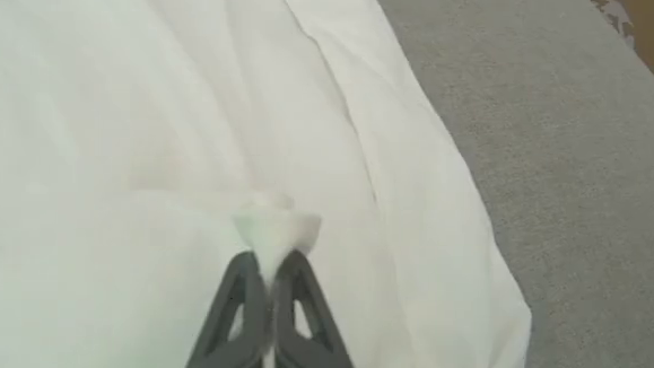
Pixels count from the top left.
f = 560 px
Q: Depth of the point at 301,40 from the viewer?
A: 25.4 centimeters.
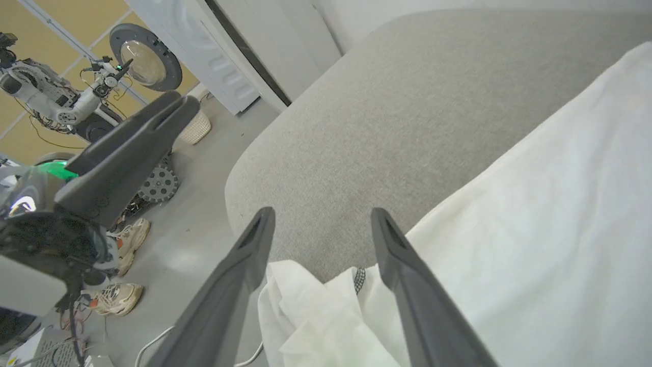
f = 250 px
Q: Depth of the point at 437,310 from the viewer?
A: 6.5 centimeters.
